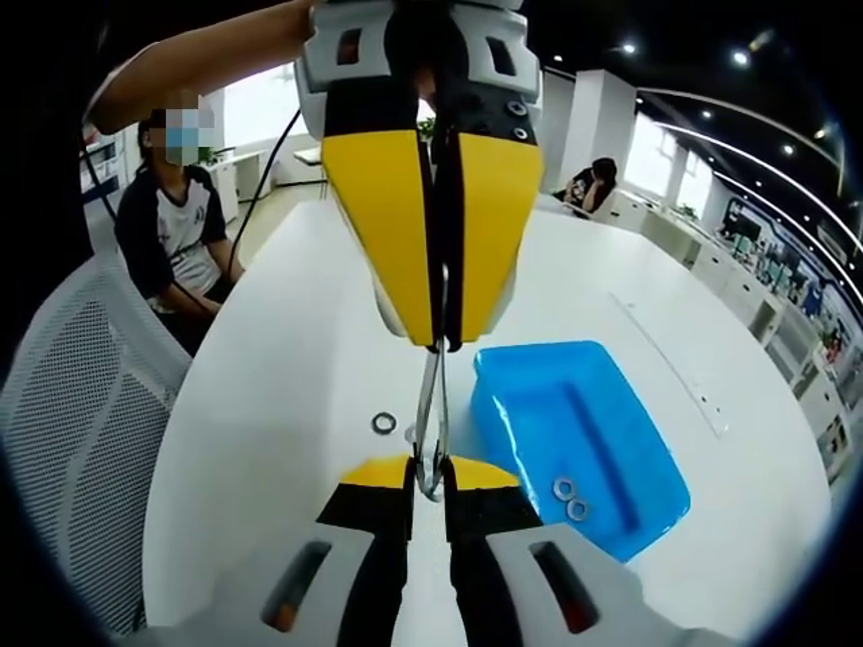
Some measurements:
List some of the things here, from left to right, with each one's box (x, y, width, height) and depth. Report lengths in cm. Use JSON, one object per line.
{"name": "white cabinet", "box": [209, 164, 30, 58], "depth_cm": 217.3}
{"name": "metal ring", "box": [371, 411, 27, 24], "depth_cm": 20.4}
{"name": "blue plastic tray", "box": [472, 341, 218, 221], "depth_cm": 22.0}
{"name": "metal ring", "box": [553, 477, 23, 26], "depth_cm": 16.8}
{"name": "metal ring", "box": [566, 497, 23, 25], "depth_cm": 15.3}
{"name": "white cabinet", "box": [596, 191, 51, 41], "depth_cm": 248.9}

